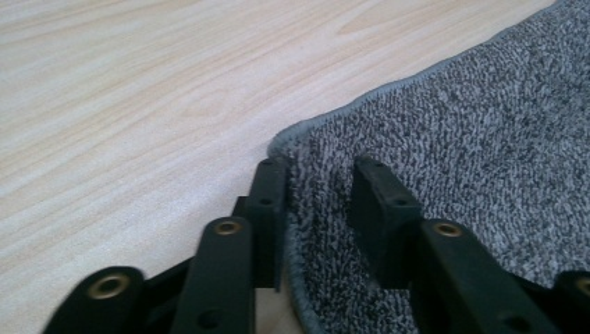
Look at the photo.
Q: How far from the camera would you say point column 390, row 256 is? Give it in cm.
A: 7.4 centimeters.
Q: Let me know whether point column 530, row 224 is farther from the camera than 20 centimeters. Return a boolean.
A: False
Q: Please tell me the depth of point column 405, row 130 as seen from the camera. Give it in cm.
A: 11.4 centimeters.
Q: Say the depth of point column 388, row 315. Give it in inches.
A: 3.3 inches.
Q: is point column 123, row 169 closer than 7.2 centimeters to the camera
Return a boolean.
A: False
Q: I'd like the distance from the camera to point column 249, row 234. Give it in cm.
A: 6.7 centimeters.
